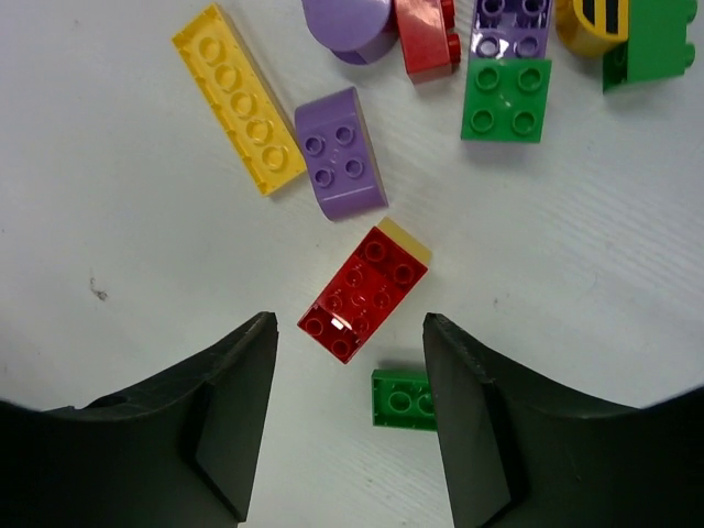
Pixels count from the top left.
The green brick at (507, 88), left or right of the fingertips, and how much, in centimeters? 6.2cm to the right.
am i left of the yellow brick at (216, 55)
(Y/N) N.
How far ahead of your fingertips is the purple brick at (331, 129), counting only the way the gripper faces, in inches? About 4.0in.
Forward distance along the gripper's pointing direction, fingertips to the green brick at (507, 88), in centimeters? About 8.0cm.
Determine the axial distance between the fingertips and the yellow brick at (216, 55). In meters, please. About 0.139m.
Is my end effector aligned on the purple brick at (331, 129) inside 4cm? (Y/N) Y.
